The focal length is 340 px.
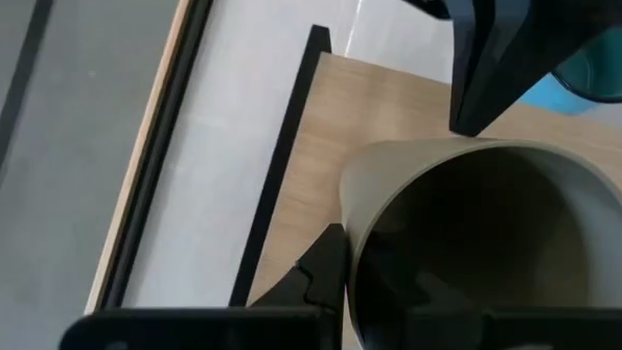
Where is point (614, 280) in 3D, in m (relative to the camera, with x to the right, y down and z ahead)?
(0.088, 0.031, 0.095)

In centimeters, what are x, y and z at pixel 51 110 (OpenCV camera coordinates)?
(-104.9, -26.2, 137.5)

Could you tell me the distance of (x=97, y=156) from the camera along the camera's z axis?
1.337 metres

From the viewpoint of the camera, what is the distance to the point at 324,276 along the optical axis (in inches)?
2.73

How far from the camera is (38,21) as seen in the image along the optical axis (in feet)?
4.630

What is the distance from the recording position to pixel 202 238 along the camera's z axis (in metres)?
0.400

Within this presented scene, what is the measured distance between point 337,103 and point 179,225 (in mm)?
261

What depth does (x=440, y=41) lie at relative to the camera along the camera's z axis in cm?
38.9

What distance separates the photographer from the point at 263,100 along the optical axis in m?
0.406

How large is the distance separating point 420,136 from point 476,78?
7.5 cm

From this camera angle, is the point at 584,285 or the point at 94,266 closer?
the point at 584,285

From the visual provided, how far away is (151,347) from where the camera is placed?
3.6cm

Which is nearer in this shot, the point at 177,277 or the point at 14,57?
the point at 177,277

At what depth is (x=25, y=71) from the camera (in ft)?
4.592

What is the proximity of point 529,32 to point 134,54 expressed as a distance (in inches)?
59.17

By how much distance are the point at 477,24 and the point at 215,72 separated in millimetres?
323

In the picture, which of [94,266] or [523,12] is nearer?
[523,12]

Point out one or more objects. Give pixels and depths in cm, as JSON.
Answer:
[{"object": "small olive-tan handleless cup", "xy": [481, 239], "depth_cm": 14.7}]
